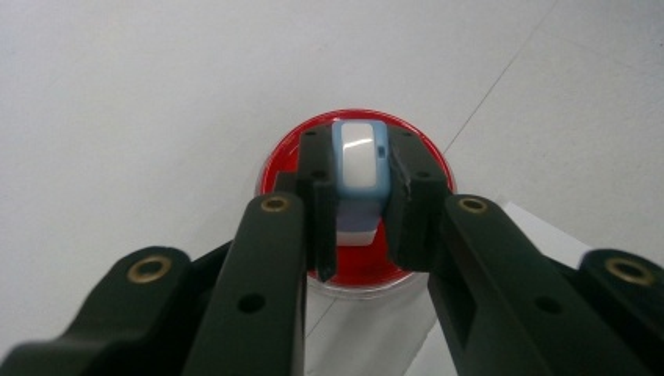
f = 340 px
Of the pair point (467,188) and point (345,169), the one farther out is point (467,188).
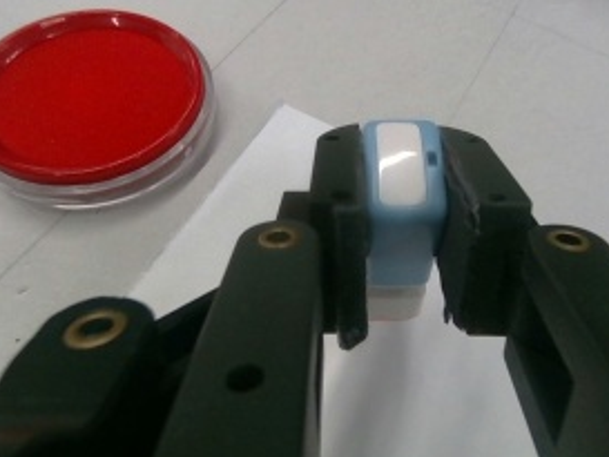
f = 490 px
Of the pair point (351,397) and point (264,232), the one farther out is point (351,397).
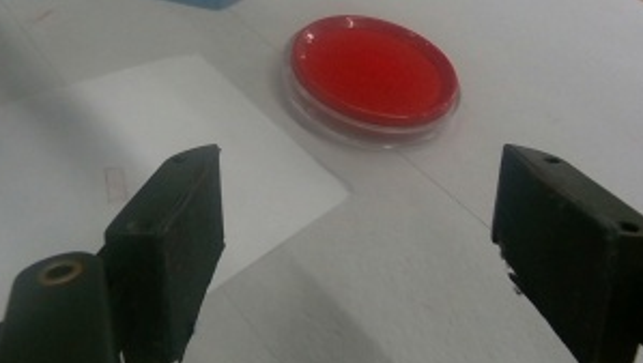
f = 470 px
Of the pair point (117,142) and point (95,237), the one farther out is point (117,142).
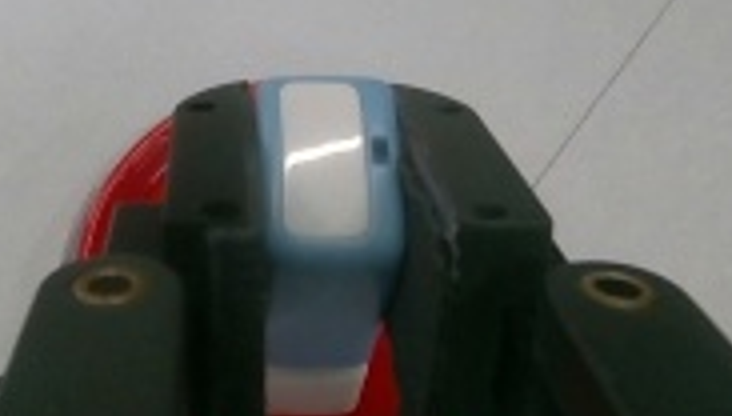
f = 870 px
Of the pair point (666,238) and point (70,354), the one farther out is point (666,238).
